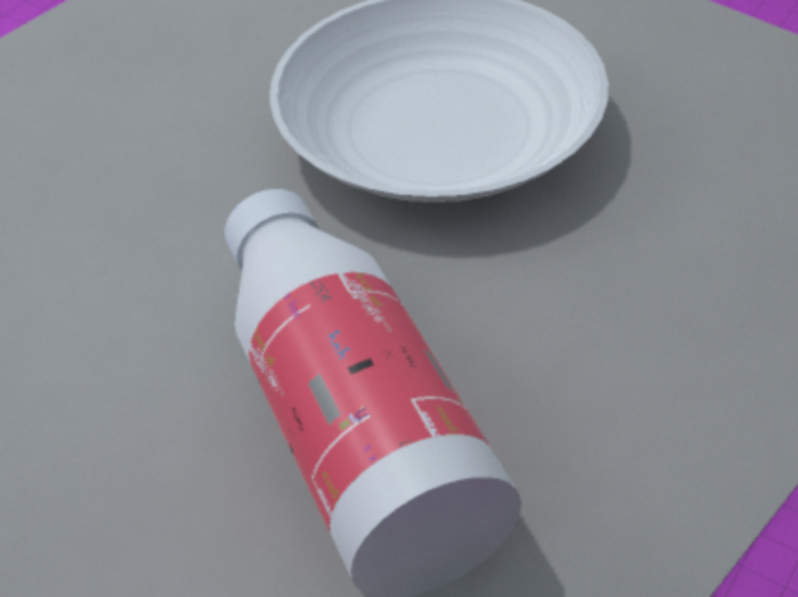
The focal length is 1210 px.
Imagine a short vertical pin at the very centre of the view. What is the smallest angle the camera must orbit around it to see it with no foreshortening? 47 deg
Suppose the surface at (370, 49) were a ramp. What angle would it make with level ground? 38 deg
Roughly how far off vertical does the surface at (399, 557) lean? 0 deg
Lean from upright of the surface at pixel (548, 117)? 62 deg
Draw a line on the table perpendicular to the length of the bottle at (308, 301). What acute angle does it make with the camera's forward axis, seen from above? 66 deg
